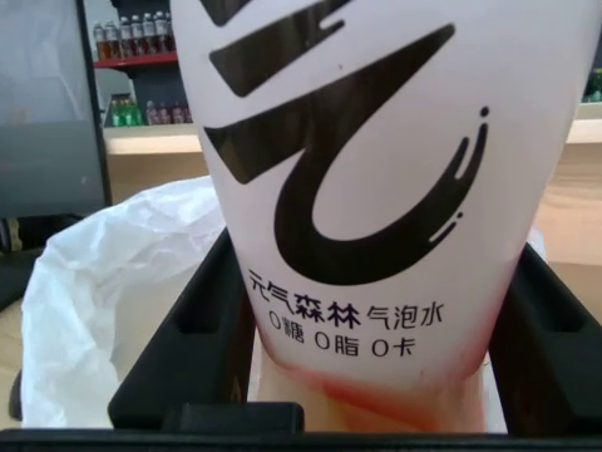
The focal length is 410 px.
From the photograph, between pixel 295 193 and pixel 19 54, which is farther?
pixel 19 54

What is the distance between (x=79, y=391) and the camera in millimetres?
214

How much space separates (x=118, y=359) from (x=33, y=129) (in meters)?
0.294

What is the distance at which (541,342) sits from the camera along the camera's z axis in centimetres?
7.2

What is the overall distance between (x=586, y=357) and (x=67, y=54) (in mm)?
536

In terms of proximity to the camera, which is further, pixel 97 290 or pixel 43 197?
pixel 43 197

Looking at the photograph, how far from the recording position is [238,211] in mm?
72

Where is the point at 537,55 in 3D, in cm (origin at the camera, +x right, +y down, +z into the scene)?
(3.0, -2.2, 4.9)

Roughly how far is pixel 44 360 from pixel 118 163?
364mm

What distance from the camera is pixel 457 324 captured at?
0.075m

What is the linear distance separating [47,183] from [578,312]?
52.3cm

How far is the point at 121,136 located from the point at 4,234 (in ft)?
1.002

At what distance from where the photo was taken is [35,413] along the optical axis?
195 millimetres

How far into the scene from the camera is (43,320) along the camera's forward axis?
0.742ft

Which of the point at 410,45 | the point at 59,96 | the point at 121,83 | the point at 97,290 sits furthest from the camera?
the point at 121,83

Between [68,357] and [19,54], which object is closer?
[68,357]

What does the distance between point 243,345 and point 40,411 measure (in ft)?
0.532

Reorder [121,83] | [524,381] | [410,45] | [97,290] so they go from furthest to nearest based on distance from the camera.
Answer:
1. [121,83]
2. [97,290]
3. [524,381]
4. [410,45]

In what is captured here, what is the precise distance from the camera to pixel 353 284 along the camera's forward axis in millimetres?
69

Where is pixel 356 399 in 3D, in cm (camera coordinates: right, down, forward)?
(1.2, 3.7, 8.6)

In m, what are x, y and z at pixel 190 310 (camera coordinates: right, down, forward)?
(-0.022, 0.017, 0.084)

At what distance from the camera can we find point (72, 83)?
46.0 cm

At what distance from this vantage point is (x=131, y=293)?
0.322m
